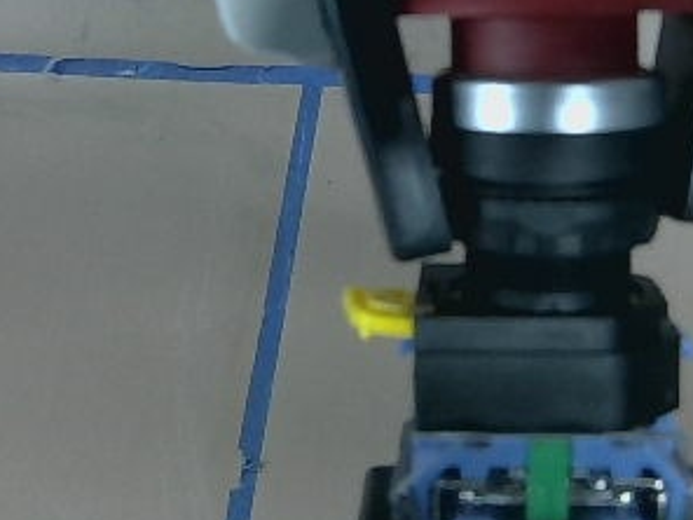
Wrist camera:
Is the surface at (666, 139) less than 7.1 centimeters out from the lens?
no
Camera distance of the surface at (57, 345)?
49.9 centimeters
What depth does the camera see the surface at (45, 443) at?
48.6 centimeters
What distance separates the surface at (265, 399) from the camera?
47.5 centimeters
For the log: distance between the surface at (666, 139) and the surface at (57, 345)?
40.8 centimeters
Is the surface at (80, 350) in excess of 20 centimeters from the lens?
yes
